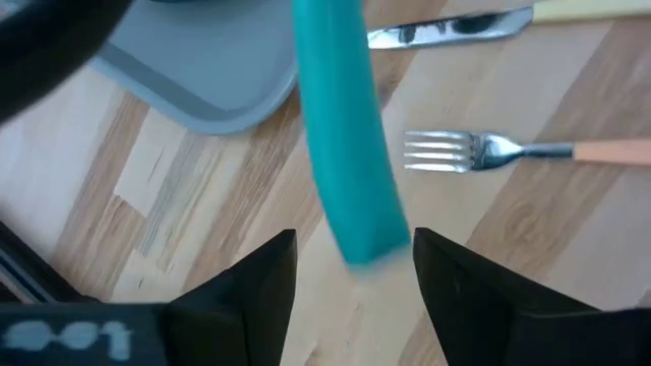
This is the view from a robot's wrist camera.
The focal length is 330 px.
Which way along the image's horizontal axis does the peach handle located at (627, 151) need to go to meet the knife located at (469, 28)? Reply with left or right.
Answer: left
In which vertical direction, as seen in the image, should the gripper move to get closer to the peach handle located at (627, 151)?
Answer: up
The knife located at (469, 28) won't move. To reach it, does the peach handle located at (627, 151) go up or down in the image?
Answer: up
